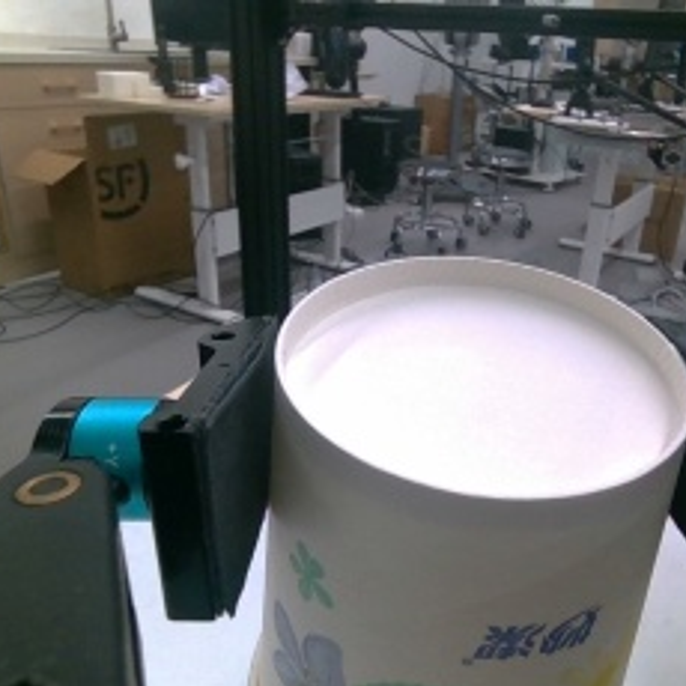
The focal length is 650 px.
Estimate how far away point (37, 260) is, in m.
2.548
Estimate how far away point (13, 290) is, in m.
2.432
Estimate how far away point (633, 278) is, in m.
2.951
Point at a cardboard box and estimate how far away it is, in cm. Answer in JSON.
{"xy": [120, 201], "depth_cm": 232.5}
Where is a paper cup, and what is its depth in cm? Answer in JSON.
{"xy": [487, 404], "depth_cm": 7.9}
